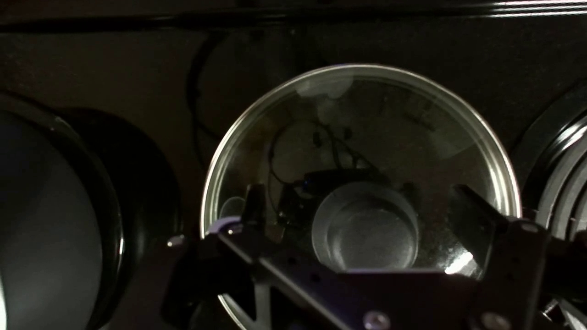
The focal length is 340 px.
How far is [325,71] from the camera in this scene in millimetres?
199

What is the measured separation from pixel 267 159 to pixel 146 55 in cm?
9.9

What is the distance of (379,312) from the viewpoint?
2.84 inches

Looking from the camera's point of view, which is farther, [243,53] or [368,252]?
[243,53]

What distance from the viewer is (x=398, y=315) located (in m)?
0.076

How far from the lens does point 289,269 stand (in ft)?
0.293

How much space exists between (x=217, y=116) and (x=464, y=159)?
0.158 m

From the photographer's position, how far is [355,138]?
0.213 m

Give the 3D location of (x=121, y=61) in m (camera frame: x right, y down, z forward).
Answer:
(-0.108, -0.065, 0.210)

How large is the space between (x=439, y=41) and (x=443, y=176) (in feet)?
0.277

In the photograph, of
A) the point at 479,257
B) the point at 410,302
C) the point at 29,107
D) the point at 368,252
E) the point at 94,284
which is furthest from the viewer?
the point at 29,107

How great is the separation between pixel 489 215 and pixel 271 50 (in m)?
0.151

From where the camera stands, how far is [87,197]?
187 mm

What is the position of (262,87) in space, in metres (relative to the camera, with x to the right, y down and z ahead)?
(-0.021, -0.049, 0.212)

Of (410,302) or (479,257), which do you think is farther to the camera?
(479,257)

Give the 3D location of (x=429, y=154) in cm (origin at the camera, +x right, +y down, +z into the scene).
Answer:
(8.4, -0.7, 21.2)

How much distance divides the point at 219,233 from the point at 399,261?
89 mm

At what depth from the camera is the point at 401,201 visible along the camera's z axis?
0.570 ft

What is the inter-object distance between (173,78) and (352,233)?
145 millimetres

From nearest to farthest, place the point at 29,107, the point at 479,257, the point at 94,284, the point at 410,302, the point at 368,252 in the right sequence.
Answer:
the point at 410,302
the point at 479,257
the point at 368,252
the point at 94,284
the point at 29,107

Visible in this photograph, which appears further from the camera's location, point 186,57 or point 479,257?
point 186,57

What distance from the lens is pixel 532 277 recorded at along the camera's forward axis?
8.7cm

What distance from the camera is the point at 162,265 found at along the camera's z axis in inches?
3.84
